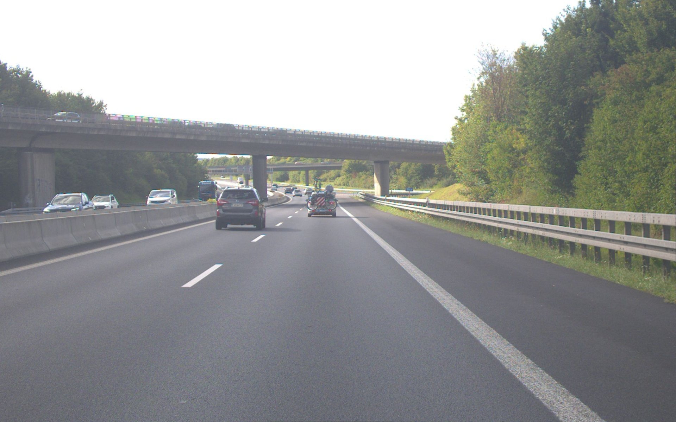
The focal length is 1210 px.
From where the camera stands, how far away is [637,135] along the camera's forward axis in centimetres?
3675

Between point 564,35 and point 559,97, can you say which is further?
point 564,35

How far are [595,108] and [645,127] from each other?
788 cm

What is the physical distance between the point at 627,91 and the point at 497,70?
34571 millimetres

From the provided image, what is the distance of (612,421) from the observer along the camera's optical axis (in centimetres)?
822

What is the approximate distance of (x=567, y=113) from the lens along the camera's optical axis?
44.0 m

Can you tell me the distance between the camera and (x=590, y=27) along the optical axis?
50916 millimetres

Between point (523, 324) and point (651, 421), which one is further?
point (523, 324)

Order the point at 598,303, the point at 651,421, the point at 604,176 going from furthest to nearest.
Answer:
the point at 604,176, the point at 598,303, the point at 651,421

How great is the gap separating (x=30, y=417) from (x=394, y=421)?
8.09ft

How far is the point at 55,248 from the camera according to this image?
29137mm

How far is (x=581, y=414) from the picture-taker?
8.48 meters

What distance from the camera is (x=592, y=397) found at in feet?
30.0

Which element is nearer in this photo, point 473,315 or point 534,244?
point 473,315

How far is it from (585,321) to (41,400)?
7769mm

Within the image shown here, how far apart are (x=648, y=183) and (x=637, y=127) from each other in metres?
3.03

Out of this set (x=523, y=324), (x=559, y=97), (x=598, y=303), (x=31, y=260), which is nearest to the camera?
(x=523, y=324)

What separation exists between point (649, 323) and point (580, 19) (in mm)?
41304

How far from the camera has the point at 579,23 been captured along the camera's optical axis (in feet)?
173

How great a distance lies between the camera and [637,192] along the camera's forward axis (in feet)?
121

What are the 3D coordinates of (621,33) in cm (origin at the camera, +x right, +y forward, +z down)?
(1208, 5096, -727)

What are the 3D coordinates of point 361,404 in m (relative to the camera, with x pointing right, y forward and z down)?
(0.18, 8.76, 1.43)

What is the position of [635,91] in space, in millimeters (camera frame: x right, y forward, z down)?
(9611, 38644, -3669)
